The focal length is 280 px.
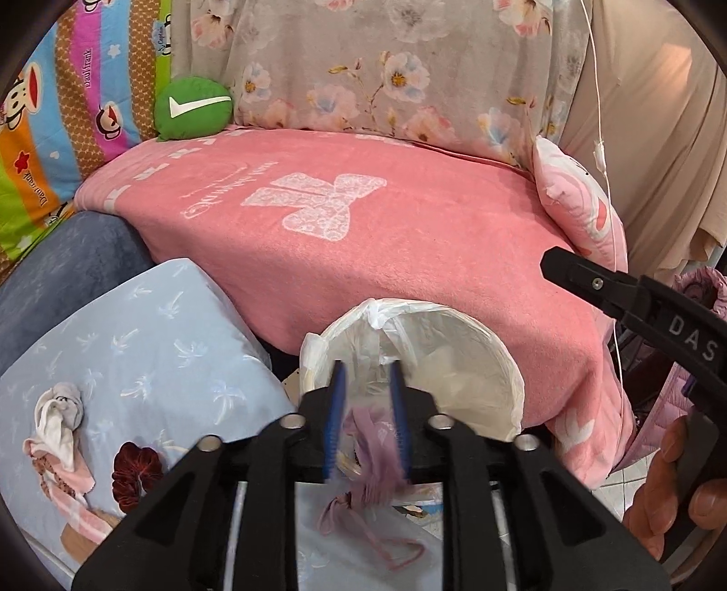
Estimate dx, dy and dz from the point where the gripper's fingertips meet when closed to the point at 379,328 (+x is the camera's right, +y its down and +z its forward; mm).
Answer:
(13, 7, 239)

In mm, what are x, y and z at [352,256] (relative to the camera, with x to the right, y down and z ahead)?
(-24, -57, 384)

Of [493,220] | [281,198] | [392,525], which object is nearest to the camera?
[392,525]

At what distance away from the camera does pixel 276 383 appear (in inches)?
11.36

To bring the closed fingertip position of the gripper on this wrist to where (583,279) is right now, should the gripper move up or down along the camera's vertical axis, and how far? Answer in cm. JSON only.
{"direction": "up", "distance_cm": 4.3}

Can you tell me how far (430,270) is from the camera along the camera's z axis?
1.255 ft

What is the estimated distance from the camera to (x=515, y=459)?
6.3cm

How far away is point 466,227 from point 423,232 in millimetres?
96

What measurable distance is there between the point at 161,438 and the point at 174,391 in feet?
0.196

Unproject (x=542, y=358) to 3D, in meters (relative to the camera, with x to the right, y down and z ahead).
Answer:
(0.262, 0.093, 0.359)

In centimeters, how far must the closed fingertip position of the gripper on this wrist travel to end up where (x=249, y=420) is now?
18.8

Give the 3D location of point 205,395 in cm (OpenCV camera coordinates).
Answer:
(-17.8, 10.6, 25.2)

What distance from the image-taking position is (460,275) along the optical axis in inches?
15.15

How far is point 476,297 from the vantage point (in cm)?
36.0

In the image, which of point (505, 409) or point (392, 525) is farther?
point (505, 409)

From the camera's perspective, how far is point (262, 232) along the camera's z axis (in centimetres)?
39.8

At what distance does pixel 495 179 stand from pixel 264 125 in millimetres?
899

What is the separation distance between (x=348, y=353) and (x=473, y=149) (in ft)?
2.583

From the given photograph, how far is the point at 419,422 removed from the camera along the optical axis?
85mm

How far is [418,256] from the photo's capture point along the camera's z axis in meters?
0.403

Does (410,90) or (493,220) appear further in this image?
(410,90)

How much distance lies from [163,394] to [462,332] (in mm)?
387

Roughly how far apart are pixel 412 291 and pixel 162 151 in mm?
980

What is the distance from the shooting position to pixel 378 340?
384 mm

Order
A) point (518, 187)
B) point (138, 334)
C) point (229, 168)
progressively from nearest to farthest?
point (138, 334) → point (229, 168) → point (518, 187)

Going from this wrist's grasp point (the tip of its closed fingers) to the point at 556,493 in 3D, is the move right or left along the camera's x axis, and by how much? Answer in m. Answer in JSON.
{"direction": "right", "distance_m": 0.051}

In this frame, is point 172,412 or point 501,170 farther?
point 501,170
